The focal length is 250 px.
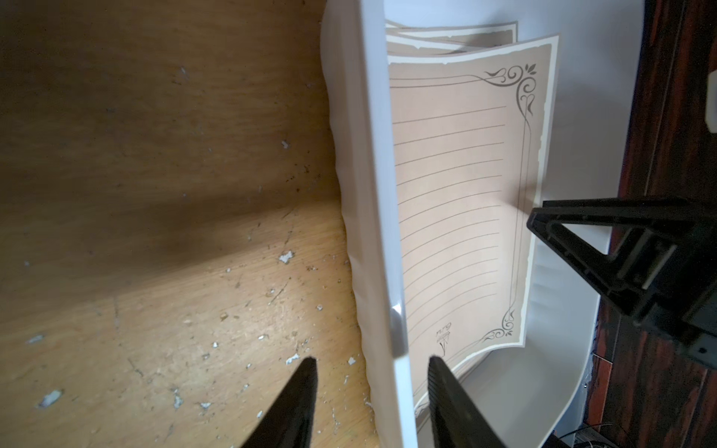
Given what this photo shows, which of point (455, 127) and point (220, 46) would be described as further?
point (455, 127)

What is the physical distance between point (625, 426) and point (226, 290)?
79.6 cm

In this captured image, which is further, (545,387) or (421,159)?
(545,387)

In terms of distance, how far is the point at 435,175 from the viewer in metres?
0.173

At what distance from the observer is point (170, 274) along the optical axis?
0.112m

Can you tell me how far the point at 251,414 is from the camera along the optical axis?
144mm

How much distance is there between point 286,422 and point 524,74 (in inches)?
9.21

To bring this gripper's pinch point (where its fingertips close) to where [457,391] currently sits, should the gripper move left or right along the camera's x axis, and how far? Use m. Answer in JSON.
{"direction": "right", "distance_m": 0.028}

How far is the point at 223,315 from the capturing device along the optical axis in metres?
0.127

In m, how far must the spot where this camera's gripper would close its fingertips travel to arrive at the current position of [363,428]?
0.143

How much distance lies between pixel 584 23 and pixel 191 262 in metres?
0.279

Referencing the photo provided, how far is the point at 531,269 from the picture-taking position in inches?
10.41

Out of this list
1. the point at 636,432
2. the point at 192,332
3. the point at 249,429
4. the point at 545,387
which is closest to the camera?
the point at 192,332

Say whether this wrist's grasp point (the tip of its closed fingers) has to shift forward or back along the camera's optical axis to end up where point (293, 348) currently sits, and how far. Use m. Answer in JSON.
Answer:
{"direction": "forward", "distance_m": 0.056}

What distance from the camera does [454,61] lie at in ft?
0.518

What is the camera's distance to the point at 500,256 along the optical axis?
0.801 ft

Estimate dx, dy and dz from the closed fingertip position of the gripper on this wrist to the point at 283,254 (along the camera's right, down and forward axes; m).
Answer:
(-0.046, -0.036, 0.043)

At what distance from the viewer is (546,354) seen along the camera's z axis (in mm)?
273

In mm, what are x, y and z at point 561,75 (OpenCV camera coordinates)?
(152, -112, 197)

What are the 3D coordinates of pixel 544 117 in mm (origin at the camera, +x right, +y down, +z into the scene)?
(140, -82, 199)

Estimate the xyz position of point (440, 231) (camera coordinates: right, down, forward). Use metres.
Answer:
(0.056, 0.003, 0.190)

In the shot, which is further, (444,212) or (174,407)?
(444,212)

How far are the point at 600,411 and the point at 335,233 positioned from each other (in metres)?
0.751

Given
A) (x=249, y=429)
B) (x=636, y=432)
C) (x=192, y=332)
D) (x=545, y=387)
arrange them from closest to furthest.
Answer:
1. (x=192, y=332)
2. (x=249, y=429)
3. (x=545, y=387)
4. (x=636, y=432)

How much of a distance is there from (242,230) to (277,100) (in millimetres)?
62

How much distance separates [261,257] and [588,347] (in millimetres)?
315

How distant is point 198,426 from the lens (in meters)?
0.130
